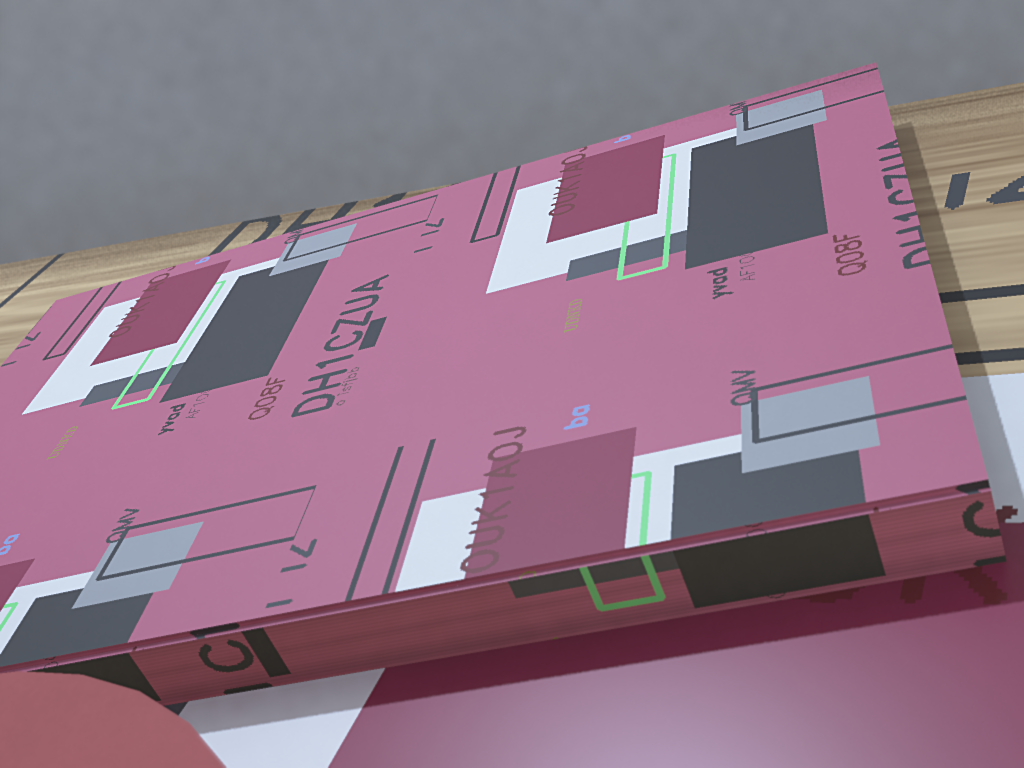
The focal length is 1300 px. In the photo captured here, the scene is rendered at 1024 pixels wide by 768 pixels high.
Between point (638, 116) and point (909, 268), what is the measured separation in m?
0.370

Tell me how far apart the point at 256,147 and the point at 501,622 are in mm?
507

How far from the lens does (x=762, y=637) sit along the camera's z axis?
0.164m

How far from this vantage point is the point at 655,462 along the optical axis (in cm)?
18.1

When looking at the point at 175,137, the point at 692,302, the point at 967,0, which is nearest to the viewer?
the point at 692,302

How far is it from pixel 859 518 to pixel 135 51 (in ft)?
1.832

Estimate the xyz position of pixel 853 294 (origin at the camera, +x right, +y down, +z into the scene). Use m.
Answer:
(0.052, -0.014, 0.199)

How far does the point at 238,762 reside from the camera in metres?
0.180

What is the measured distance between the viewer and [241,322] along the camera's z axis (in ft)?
0.907

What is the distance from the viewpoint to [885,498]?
158 millimetres

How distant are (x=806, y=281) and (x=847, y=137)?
0.169ft

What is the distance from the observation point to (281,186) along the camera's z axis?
655 millimetres

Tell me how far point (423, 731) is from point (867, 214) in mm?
113

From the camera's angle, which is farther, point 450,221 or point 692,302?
point 450,221

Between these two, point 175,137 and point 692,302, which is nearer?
point 692,302

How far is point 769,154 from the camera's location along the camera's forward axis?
252mm

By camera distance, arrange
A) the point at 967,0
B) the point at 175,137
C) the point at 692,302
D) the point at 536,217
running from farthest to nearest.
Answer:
the point at 175,137 → the point at 967,0 → the point at 536,217 → the point at 692,302

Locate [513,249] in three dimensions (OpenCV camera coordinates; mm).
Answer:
(0, -27, 258)

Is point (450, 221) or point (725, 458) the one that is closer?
point (725, 458)

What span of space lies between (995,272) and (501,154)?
0.400m

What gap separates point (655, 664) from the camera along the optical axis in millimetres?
167

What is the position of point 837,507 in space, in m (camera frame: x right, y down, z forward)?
(0.040, 0.015, 0.160)

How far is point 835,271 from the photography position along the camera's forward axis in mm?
207
